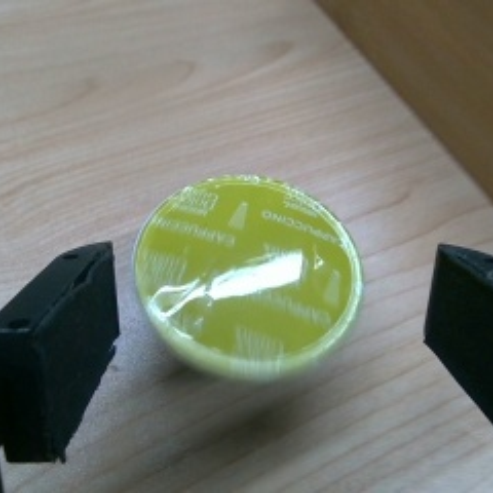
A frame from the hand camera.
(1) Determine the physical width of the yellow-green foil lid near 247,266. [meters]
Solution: 0.051 meters.
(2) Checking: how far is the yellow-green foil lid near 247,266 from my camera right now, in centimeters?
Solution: 10.0 centimeters.
